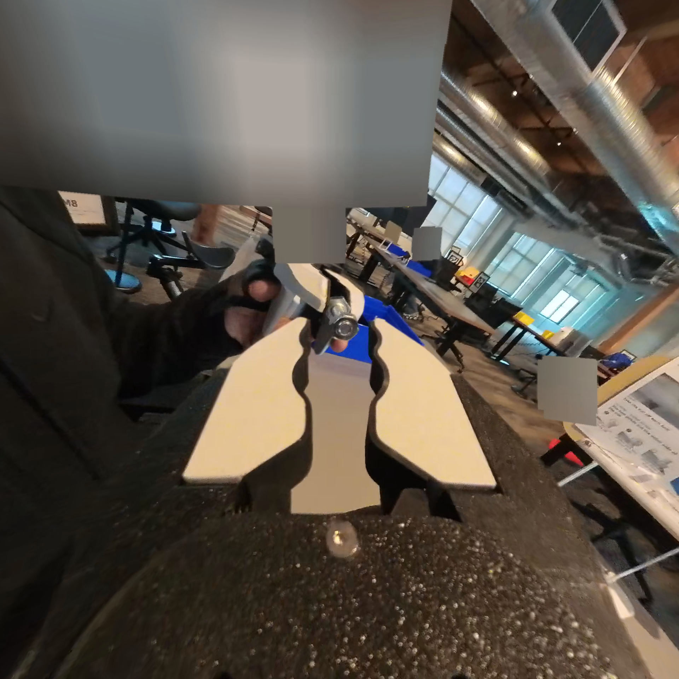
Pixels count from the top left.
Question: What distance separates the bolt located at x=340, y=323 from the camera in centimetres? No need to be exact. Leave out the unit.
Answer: 14

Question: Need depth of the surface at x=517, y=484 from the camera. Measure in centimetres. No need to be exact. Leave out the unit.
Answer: 6

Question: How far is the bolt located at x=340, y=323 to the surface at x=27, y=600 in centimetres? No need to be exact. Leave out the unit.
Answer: 23

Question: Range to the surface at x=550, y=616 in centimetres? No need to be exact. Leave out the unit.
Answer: 4

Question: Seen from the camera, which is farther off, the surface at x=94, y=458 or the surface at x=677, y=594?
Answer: surface at x=677, y=594

